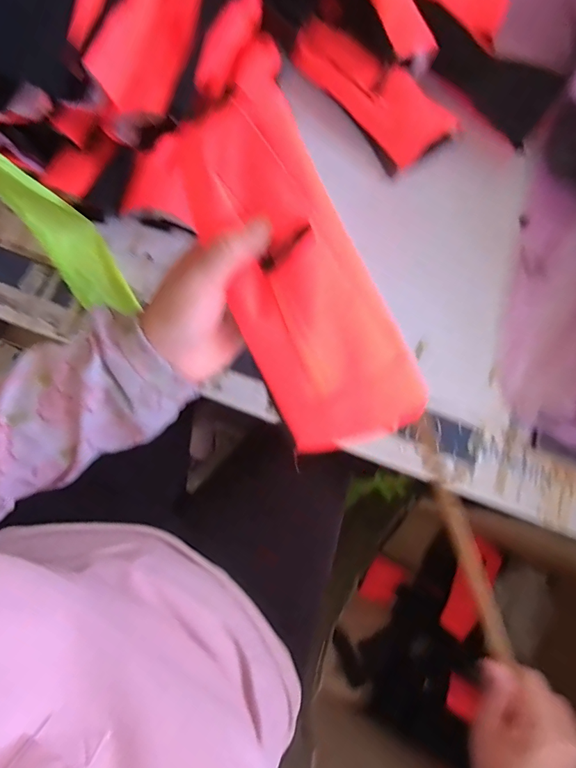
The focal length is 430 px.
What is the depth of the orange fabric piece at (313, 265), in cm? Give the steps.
Endpoints: (236, 71), (404, 427)
Actual size ~ 25.4 cm
Size in the image = sqrt((404 - 236)**2 + (427 - 71)**2) = 394 px
Depth = focal length * actual size / size in the image = 430 * 25.4 / 394 = 27.7 cm
